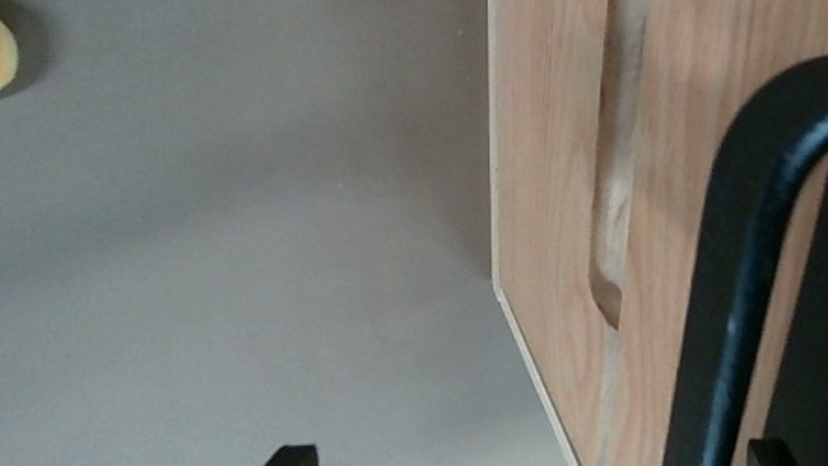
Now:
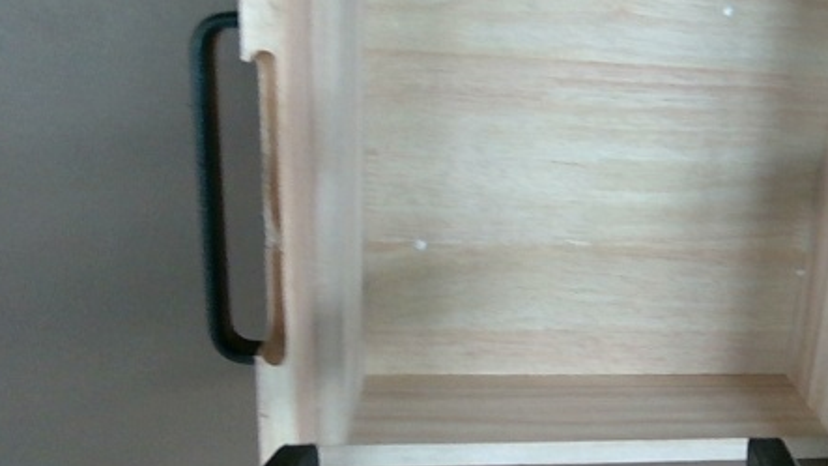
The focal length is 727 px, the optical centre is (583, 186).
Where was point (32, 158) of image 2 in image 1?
out of view
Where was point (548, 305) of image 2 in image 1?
out of view
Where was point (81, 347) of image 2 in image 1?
out of view
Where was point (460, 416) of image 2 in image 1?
out of view
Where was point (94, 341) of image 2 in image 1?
out of view
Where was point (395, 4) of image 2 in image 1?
out of view
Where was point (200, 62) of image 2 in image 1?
out of view
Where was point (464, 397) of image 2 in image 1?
out of view
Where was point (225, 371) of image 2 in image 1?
out of view
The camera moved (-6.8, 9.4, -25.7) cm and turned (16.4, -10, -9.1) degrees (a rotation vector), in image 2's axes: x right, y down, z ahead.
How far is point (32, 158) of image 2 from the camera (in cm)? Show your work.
In image 1: out of view, so can't triangulate
Estimated depth ~ 56.1 cm
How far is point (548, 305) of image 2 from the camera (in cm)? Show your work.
In image 1: out of view, so can't triangulate
Estimated depth ~ 42.6 cm
